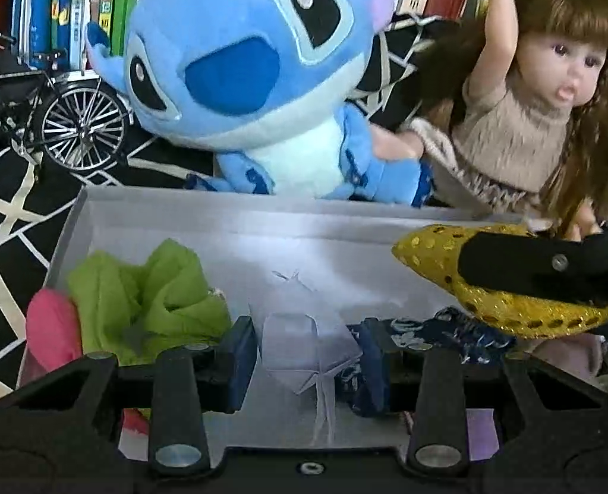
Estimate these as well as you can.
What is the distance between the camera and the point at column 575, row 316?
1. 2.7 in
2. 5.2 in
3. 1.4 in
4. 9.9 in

2. 5.2 in

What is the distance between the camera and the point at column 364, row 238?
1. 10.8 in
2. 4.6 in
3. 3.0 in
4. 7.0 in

1. 10.8 in

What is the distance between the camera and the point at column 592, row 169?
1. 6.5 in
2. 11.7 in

2. 11.7 in

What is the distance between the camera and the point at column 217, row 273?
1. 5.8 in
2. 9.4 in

2. 9.4 in

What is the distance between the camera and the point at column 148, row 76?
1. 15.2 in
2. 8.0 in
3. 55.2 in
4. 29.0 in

2. 8.0 in

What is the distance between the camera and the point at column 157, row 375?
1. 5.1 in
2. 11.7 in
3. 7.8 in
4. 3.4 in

4. 3.4 in

